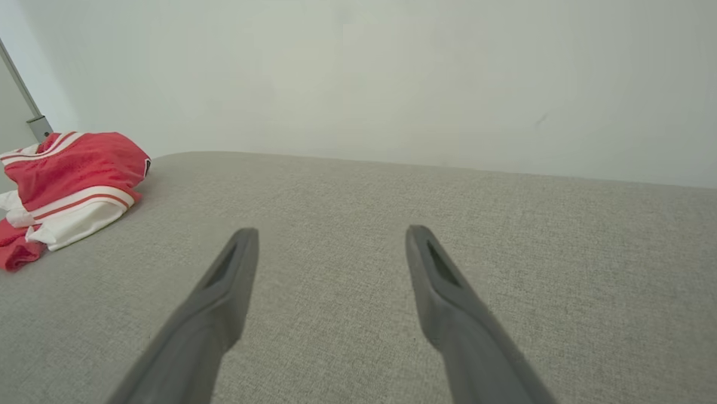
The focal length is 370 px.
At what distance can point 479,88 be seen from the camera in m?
0.49

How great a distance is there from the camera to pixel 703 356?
0.550 feet

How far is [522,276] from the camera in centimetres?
22.7

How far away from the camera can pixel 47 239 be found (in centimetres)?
34.4

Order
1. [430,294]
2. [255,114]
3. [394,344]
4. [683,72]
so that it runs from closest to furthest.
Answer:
[430,294] < [394,344] < [683,72] < [255,114]

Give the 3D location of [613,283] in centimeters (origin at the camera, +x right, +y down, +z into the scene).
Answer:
(14.8, 4.7, 21.3)

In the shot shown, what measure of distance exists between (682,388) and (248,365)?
0.689ft

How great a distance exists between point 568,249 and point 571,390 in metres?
0.11

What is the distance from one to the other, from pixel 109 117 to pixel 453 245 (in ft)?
3.22

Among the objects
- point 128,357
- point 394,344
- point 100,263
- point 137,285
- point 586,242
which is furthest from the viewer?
point 100,263

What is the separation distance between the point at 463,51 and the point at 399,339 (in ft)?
1.32

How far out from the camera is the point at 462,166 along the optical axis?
553 millimetres

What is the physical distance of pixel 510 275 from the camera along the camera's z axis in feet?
0.75

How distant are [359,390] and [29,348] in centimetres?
24.5

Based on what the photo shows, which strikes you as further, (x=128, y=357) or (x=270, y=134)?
(x=270, y=134)

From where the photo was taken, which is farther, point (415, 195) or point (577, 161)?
point (577, 161)

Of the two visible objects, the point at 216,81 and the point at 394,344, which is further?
the point at 216,81

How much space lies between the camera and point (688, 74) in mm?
394

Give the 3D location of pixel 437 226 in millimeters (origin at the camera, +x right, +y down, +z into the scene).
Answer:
(61, 19, 283)

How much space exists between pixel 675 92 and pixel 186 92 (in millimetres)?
775

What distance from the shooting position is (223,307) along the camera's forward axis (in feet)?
0.26

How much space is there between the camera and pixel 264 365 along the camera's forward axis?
19.7cm

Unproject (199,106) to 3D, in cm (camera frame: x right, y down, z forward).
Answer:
(-32.1, -19.3, 74.9)
